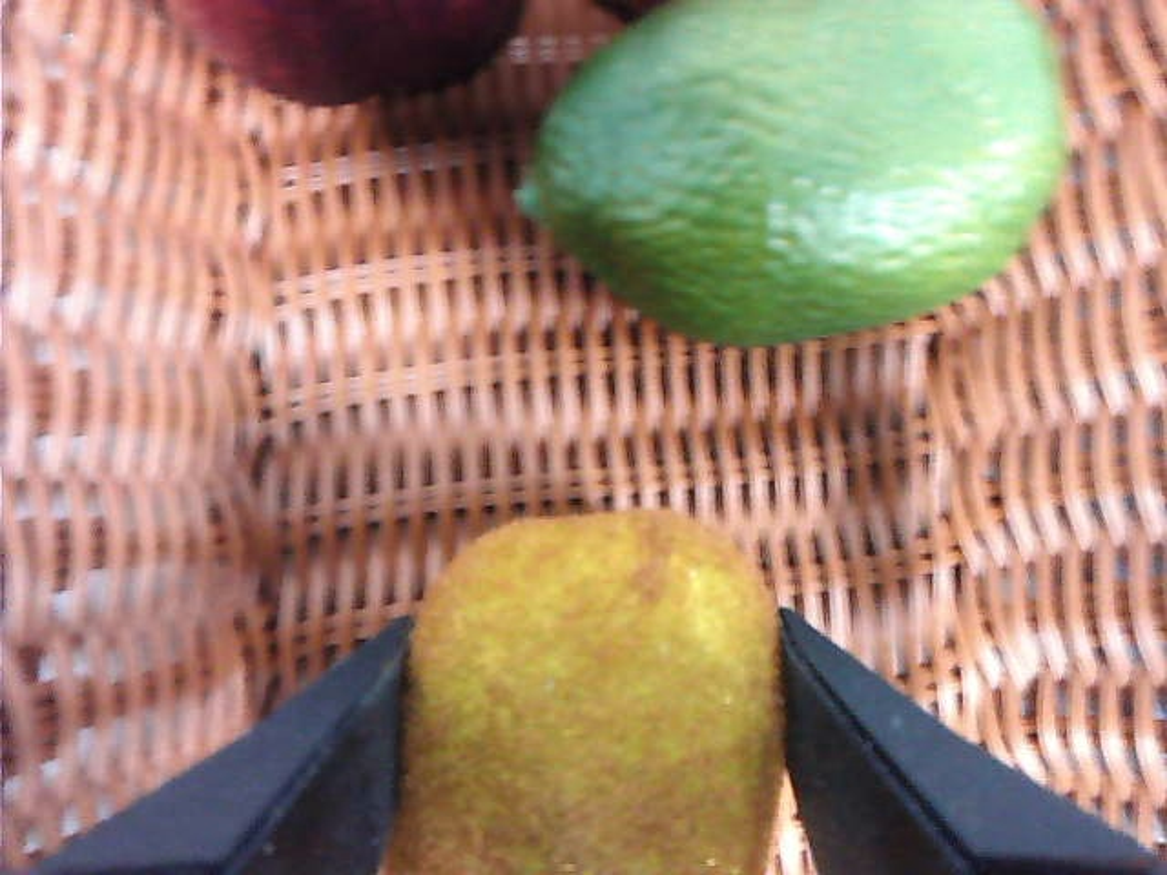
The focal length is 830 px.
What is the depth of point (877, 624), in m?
0.159
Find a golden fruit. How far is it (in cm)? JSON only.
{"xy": [593, 700], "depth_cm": 9.5}
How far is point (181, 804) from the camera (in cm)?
7.6
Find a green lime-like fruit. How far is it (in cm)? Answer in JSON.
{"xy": [803, 166], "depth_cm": 11.6}
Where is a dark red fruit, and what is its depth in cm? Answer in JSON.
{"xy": [345, 35], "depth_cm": 12.7}
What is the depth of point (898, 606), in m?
0.159
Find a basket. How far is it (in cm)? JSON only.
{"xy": [219, 458], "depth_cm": 14.5}
